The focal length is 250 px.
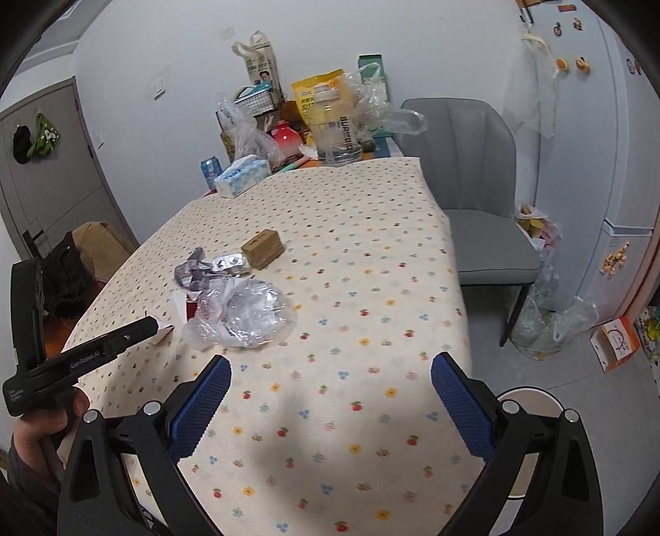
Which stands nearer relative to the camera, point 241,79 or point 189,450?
point 189,450

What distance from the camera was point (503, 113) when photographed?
0.712m

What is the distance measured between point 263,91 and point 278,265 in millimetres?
847

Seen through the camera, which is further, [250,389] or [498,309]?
[498,309]

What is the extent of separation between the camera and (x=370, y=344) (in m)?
0.200

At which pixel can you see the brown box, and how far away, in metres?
[263, 248], 0.307 metres

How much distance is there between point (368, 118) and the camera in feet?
1.821

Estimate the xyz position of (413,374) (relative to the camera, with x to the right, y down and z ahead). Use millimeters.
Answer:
(61, 67, 171)

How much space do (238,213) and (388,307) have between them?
41.0 cm

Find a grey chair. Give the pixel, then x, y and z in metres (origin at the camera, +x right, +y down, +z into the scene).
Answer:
[474, 198], at (0.586, -0.342, 0.866)

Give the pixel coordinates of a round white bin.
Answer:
(528, 469)

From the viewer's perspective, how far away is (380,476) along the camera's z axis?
12.1 centimetres

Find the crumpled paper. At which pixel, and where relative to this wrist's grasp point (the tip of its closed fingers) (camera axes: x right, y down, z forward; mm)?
(190, 272), offset (-161, -48, 130)

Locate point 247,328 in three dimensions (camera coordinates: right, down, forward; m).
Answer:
(-0.073, 0.041, 0.214)

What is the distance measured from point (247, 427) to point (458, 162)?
103.4 centimetres

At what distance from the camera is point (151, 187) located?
1.230 metres

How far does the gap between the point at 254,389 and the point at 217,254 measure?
0.259m

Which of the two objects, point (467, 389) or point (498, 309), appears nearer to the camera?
point (467, 389)

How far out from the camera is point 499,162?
0.714 m

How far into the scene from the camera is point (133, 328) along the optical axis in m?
0.170

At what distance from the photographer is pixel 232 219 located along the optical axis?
1.589 ft

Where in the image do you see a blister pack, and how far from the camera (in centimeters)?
(229, 261), 29.7 centimeters
